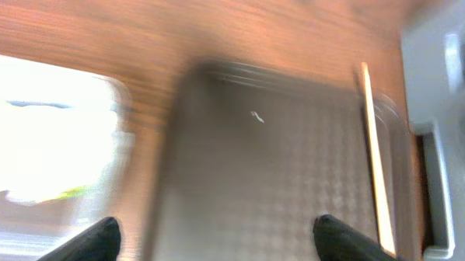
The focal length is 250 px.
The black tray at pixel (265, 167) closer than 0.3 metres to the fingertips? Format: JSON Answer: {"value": true}
